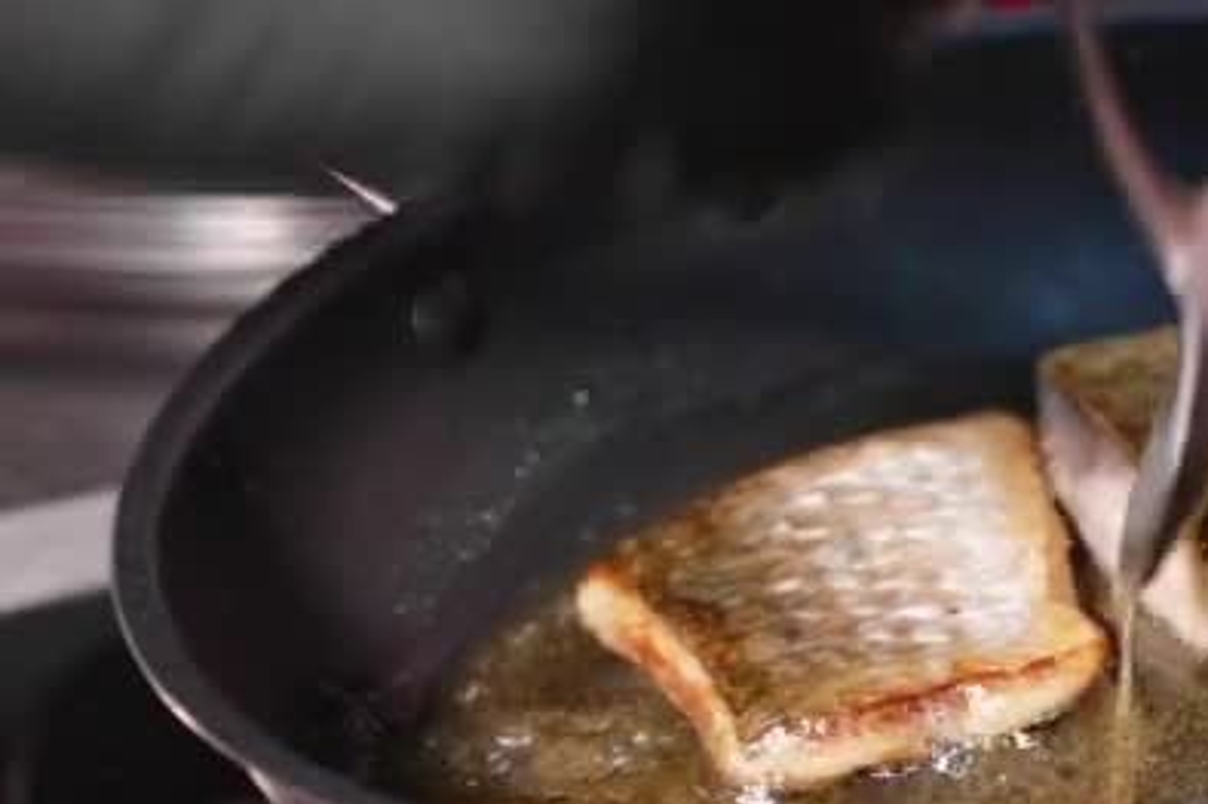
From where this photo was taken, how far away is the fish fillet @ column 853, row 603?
68.9 cm.
